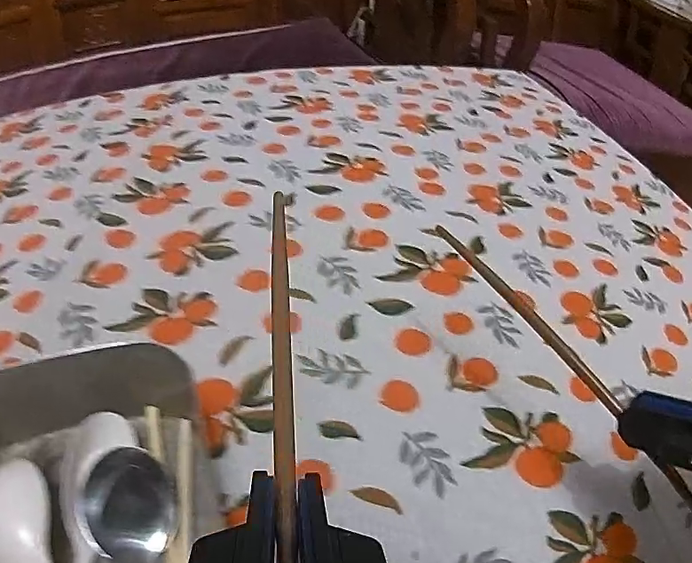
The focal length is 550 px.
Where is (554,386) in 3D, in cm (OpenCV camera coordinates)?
(12.2, 5.7, 29.6)

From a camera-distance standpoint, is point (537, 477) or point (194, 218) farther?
point (194, 218)

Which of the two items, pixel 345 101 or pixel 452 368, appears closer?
pixel 452 368

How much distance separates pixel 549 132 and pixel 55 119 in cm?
54.3

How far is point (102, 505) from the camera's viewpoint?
0.190m

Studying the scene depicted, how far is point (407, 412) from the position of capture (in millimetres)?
275

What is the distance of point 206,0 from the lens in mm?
1086

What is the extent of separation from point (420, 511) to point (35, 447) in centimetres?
19.2

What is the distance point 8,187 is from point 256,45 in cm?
75.7

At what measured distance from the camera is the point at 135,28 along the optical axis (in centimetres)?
106.2

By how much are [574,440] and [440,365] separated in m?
0.087

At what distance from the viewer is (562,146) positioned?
544 millimetres

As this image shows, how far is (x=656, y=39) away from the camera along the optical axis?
1189 millimetres

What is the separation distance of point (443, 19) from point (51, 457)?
2.581ft

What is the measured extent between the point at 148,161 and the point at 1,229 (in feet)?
0.461

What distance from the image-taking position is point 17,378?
0.209 meters

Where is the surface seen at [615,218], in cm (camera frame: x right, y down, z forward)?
(24.2, -6.3, 44.7)

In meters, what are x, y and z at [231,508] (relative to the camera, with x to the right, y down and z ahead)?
(-0.050, 0.101, 0.225)

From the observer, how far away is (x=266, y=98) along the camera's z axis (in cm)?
56.6

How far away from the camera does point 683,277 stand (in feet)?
1.299

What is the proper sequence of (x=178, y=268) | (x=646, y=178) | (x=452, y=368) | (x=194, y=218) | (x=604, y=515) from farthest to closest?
(x=646, y=178) > (x=194, y=218) > (x=178, y=268) > (x=452, y=368) > (x=604, y=515)

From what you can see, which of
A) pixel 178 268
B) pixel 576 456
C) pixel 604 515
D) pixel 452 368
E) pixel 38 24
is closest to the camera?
pixel 604 515

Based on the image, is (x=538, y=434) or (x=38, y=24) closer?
(x=538, y=434)
